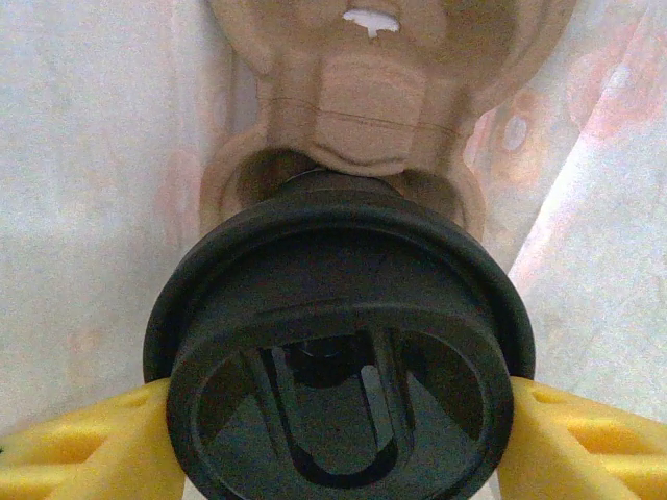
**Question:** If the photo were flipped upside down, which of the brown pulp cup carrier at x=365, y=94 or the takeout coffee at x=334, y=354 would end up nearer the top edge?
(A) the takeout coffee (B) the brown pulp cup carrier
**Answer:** A

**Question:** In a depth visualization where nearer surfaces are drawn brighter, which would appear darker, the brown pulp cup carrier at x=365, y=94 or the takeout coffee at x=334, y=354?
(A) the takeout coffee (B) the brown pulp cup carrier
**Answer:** B

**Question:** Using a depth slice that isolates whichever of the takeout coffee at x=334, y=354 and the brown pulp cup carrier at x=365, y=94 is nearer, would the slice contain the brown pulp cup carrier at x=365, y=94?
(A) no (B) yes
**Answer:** A

